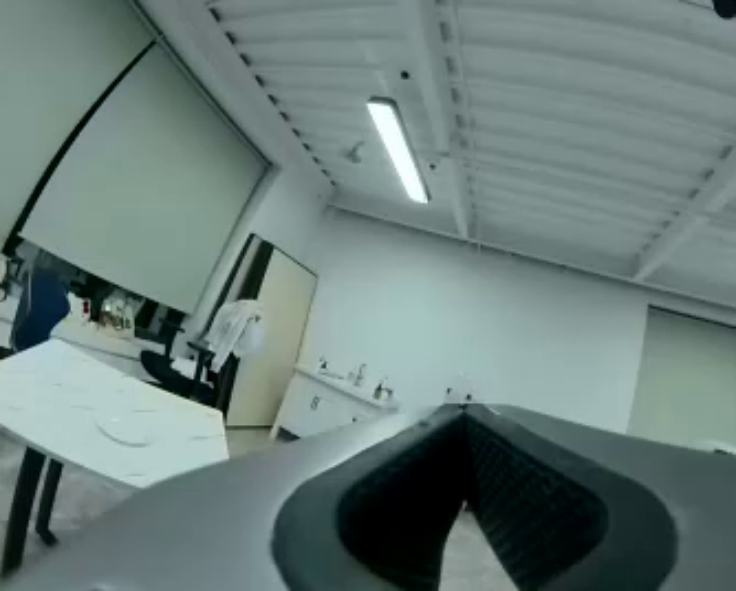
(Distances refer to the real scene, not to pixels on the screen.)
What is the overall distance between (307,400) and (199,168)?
8.676 ft

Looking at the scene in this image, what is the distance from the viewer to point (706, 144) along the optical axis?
50.25 inches

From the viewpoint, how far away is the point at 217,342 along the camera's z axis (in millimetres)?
3147

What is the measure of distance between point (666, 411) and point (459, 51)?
14.018 ft

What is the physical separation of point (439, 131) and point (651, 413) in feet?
12.541

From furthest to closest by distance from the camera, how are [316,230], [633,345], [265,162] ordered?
[316,230] → [265,162] → [633,345]

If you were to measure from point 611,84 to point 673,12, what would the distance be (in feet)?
1.917

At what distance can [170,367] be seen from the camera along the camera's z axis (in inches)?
114.09

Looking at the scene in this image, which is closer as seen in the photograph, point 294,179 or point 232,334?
point 232,334

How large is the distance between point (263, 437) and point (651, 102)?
446.5 centimetres

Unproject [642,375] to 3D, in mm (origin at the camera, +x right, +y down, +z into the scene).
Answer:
(3066, 1065, 3004)

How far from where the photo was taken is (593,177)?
2.152m

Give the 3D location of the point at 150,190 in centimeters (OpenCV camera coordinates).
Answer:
(-207.7, -89.6, 293.4)

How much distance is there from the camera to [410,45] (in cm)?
160.6

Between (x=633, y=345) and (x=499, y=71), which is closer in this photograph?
(x=499, y=71)

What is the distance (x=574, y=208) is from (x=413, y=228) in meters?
2.145

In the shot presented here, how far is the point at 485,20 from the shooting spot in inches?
55.96

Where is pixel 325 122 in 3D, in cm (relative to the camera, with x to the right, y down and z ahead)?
(-51.4, -177.1, 325.2)

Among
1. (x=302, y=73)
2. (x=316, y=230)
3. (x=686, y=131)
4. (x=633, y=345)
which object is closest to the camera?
(x=686, y=131)

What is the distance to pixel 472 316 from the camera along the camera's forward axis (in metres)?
3.748

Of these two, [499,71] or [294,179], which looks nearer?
[499,71]

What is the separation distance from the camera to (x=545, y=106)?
5.854 feet

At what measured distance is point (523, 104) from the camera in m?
1.867
